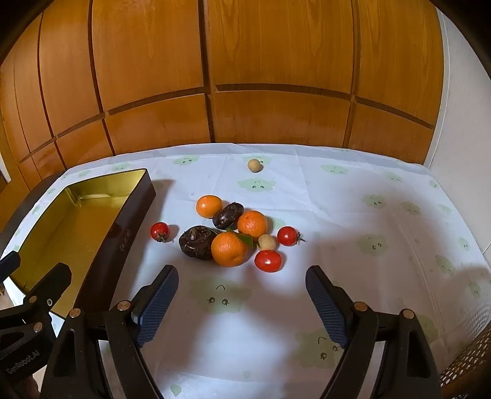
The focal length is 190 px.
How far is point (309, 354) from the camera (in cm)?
13.8
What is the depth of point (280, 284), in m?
0.203
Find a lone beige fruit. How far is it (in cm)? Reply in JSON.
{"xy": [255, 166], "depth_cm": 37.1}
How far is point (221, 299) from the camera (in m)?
0.191
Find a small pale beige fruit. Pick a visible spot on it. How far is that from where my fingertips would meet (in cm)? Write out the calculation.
Where the fingertips would meet: at (243, 266), depth ≈ 12.9 cm
Small pale beige fruit: at (266, 242), depth ≈ 22.5 cm
Forward = object depth - fingertip depth = 22.5 - 12.9 = 9.6 cm
Right of the fingertips ≈ 2.9 cm
Down from the fingertips ≈ -0.3 cm
Straight-line distance = sqrt(forward^2 + right^2 + down^2) = sqrt(9.6^2 + 2.9^2 + (-0.3)^2) = 10.0 cm
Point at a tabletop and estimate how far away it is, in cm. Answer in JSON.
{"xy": [338, 215], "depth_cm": 28.2}
